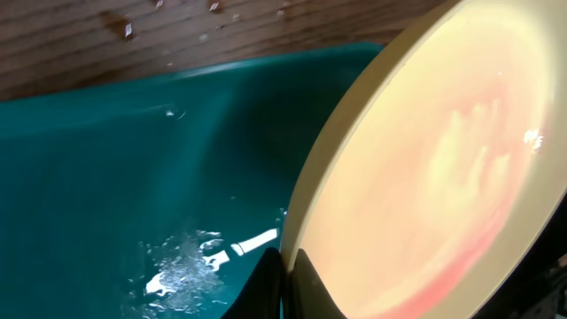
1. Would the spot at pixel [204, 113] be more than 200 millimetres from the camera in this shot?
No.
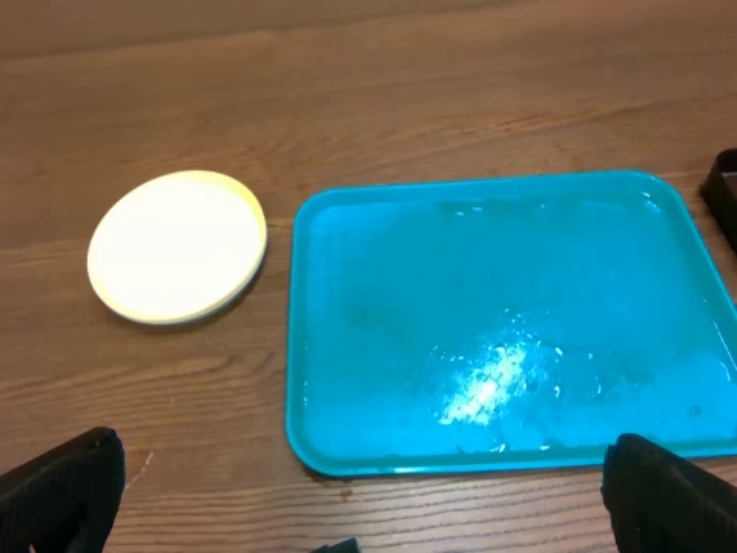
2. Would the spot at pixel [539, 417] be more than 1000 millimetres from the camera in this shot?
No.
